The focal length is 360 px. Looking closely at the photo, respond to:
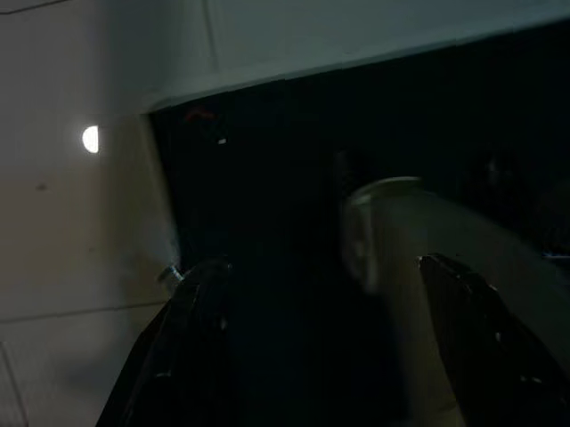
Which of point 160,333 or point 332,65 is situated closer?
point 160,333

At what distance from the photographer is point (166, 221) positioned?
25.41 inches

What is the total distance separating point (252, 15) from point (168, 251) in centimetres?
42.8

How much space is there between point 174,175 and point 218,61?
8.11 inches

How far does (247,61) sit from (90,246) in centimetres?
44.2

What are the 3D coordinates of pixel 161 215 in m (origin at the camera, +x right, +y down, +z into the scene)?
(-0.224, 0.004, 0.644)

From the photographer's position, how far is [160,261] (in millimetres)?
661

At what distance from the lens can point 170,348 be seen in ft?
0.24

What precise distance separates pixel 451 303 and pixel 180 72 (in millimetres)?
608

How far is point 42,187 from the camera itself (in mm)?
658

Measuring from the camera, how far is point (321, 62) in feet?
1.91

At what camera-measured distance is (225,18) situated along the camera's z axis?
59.2 cm

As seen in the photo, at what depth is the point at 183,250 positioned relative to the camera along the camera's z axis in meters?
0.65

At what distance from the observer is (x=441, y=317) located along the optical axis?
9.8 centimetres

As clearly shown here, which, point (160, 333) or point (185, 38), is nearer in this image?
point (160, 333)

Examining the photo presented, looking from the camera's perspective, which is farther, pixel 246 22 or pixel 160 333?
pixel 246 22

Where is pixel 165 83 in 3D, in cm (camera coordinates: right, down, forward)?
(-20.4, -21.6, 60.0)

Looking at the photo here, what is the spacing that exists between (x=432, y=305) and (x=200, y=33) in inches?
24.35

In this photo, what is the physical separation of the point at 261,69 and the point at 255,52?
37 mm

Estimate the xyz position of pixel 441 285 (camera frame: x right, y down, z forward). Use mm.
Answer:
(42, 20, 98)

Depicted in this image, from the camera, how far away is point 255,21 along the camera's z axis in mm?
590
